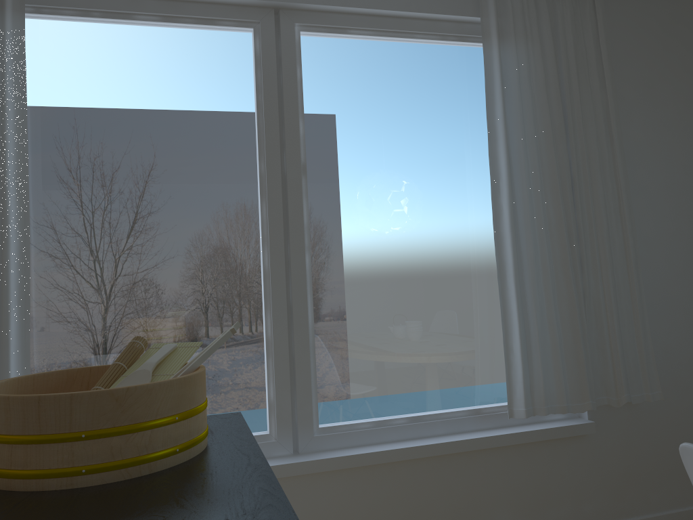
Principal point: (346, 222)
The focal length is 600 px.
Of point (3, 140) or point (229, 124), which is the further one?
point (229, 124)

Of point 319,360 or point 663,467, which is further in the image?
point 663,467

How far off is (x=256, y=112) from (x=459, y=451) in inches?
66.5

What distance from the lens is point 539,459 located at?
269cm

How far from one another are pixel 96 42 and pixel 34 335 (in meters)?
1.19

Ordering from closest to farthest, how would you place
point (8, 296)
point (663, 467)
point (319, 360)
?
point (8, 296), point (319, 360), point (663, 467)

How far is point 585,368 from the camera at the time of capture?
8.64 feet

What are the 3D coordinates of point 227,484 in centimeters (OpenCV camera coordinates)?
(-17, 38, 86)

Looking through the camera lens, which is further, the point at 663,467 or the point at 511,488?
the point at 663,467

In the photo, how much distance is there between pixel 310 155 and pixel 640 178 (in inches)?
66.2

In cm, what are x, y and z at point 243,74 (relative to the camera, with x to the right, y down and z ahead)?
(-45, -64, 262)

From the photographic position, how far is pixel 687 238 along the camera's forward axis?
3054mm

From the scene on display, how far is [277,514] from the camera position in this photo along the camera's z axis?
0.74 meters

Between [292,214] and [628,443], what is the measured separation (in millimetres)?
1909

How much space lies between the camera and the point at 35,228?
232 centimetres

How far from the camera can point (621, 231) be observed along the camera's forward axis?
288 cm

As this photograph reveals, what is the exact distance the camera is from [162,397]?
964 millimetres

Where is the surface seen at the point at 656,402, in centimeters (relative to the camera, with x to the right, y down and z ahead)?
(149, 87, 289)

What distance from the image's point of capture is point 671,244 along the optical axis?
3021 millimetres

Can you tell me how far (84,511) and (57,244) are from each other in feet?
5.79

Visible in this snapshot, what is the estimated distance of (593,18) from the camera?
118 inches

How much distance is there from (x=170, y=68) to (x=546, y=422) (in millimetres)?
2308

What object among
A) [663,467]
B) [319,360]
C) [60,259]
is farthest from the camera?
[663,467]
